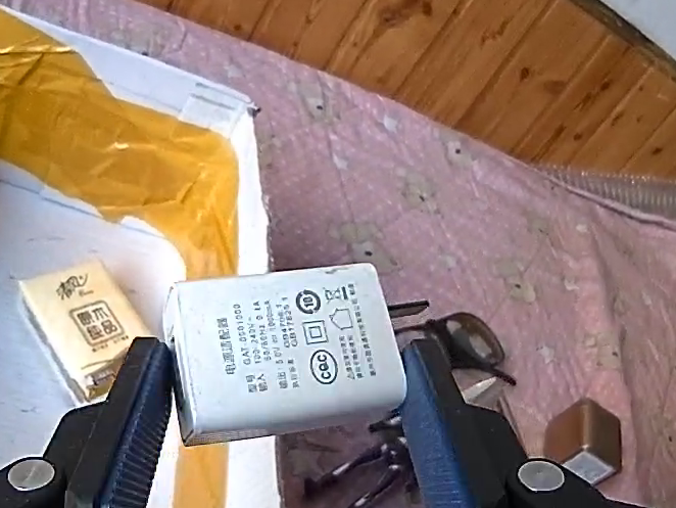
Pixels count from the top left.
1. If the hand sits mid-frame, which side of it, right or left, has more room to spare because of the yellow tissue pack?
right
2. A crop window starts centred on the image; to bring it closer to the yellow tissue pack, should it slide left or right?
left
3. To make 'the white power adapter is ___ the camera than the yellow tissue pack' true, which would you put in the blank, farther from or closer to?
closer to
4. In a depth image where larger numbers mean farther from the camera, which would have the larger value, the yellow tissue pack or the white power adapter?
the yellow tissue pack
